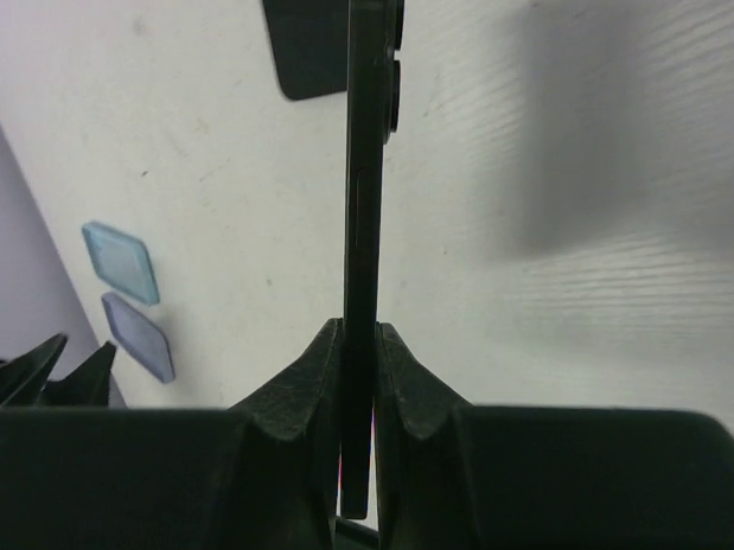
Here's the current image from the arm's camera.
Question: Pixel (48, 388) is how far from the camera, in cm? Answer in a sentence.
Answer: The distance between the lens and pixel (48, 388) is 48.3 cm.

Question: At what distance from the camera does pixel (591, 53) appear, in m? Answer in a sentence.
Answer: Pixel (591, 53) appears at a camera distance of 0.167 m.

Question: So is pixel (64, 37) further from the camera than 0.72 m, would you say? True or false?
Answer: False.

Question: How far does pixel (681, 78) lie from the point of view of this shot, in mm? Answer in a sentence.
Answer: From where the picture was taken, pixel (681, 78) is about 153 mm away.

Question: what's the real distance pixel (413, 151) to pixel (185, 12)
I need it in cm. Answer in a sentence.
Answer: The segment joining pixel (413, 151) and pixel (185, 12) has a length of 20.4 cm.

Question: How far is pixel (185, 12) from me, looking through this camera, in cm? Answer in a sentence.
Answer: The camera is separated from pixel (185, 12) by 31.3 cm.

